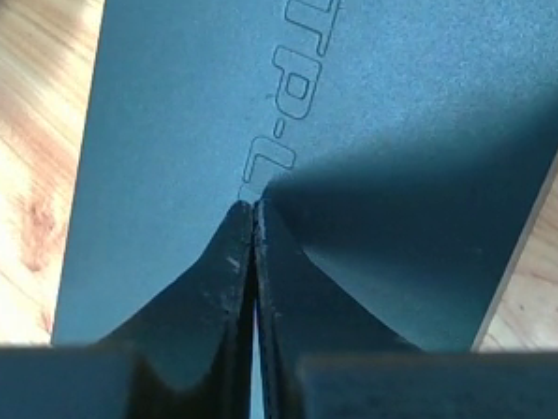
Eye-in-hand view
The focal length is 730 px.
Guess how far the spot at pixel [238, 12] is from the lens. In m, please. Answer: ~0.136 m.
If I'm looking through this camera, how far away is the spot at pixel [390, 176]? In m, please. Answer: ~0.131 m.
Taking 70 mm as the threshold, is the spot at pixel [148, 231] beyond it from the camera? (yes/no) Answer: Yes.
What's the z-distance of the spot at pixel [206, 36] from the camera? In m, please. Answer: ~0.141 m.
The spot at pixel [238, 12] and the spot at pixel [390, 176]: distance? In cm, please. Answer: ~4.2 cm.
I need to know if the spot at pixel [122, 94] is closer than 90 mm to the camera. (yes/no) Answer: No.
